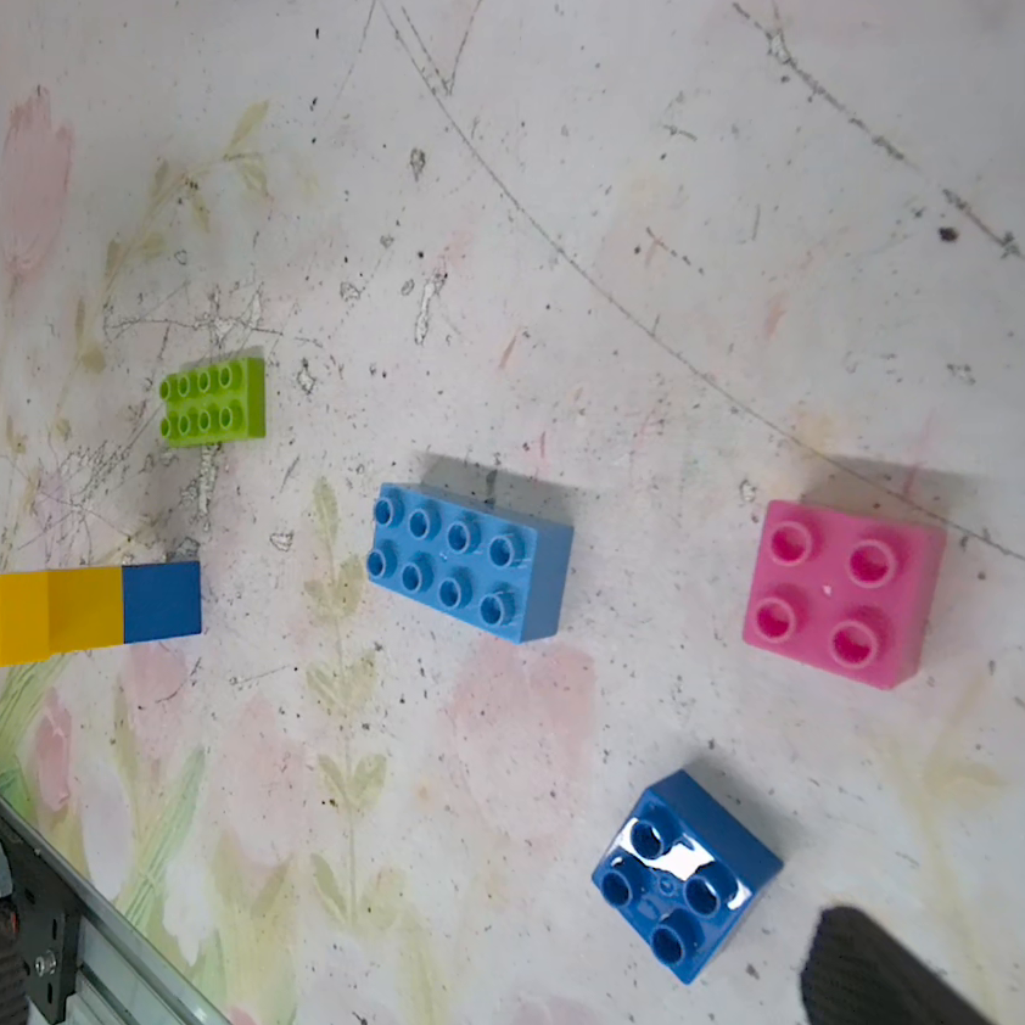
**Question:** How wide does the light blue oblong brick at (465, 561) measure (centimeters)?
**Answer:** 3.2 centimeters.

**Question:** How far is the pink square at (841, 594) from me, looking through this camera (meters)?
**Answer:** 0.175 meters.

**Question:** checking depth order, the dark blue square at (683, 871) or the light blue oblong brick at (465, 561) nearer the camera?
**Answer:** The dark blue square.

